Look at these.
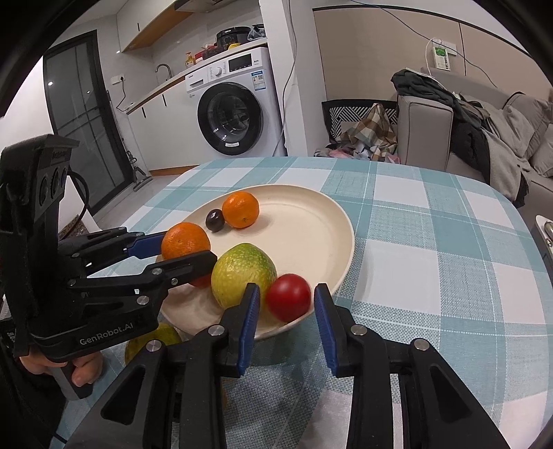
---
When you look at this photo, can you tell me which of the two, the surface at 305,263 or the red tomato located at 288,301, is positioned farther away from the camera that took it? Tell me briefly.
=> The surface at 305,263 is the farther one.
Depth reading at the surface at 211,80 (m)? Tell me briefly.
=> I'd estimate 0.935m.
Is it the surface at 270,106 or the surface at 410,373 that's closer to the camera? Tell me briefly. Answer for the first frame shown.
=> The nearer one is the surface at 410,373.
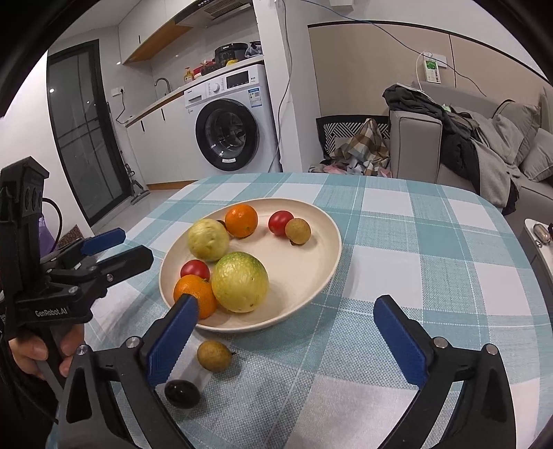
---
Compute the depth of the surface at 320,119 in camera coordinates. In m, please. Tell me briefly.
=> 1.347m.
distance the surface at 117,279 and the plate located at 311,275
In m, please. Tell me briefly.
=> About 0.166m, straight-line.
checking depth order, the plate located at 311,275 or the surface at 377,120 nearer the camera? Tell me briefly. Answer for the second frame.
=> The plate located at 311,275 is nearer the lens.
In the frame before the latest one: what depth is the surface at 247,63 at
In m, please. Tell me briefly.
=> About 0.813m.
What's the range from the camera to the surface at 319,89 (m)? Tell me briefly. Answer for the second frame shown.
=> Roughly 1.265m.
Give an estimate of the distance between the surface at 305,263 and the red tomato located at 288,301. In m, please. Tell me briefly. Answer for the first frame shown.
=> approx 0.080m
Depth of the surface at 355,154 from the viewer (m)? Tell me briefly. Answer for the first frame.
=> That's 1.258m.
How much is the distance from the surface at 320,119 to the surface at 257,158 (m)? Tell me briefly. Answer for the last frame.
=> About 0.582m apart.
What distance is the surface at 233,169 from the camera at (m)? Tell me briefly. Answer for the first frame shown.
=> Roughly 0.405m.
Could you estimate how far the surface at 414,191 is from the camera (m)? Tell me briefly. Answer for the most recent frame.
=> Roughly 0.307m from the viewpoint.
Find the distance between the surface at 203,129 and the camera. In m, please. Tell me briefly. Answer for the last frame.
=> Roughly 1.158m.
